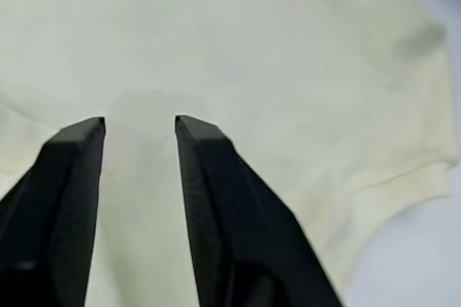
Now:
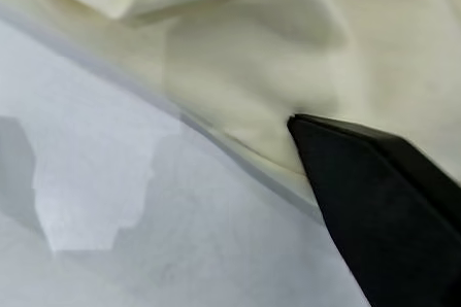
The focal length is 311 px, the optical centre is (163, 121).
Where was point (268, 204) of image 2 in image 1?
out of view
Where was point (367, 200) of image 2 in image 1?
on the gripper
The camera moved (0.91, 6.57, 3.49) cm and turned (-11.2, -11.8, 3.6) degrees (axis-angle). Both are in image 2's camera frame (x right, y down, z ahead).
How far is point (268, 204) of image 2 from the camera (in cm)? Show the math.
Same point in image 1: out of view, so can't triangulate
Depth ≈ 9.9 cm
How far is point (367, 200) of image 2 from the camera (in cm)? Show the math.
Same point in image 1: it moves with the camera, so can't triangulate
Depth ≈ 6.6 cm
